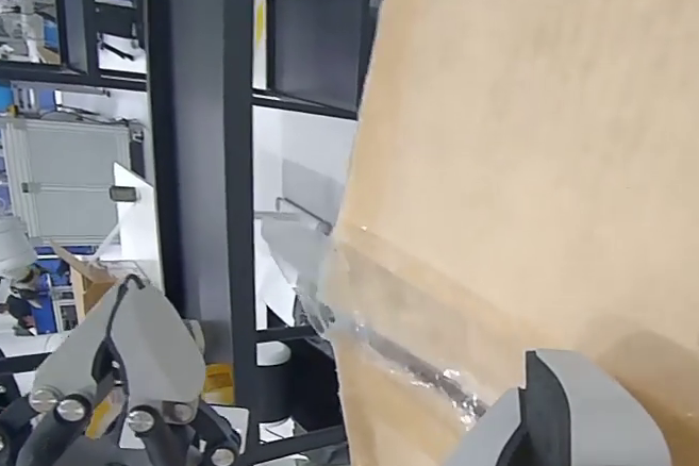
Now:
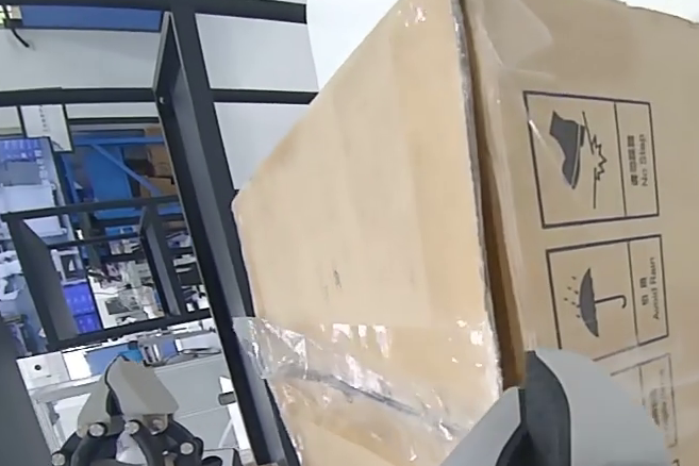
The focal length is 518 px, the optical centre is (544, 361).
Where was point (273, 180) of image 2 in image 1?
[680, 24]
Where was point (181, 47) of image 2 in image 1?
out of view
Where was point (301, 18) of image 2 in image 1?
out of view
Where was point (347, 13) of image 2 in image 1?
out of view
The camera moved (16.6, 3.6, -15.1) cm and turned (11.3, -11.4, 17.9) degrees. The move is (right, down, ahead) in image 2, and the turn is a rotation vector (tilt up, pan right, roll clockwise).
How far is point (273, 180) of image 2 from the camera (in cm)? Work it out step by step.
Same point in image 1: (680, 24)
Lens distortion: too large to triangulate
Estimated depth ≈ 25.9 cm
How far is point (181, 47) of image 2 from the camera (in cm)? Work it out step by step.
Same point in image 1: out of view, so can't triangulate
Estimated depth ≈ 61.5 cm
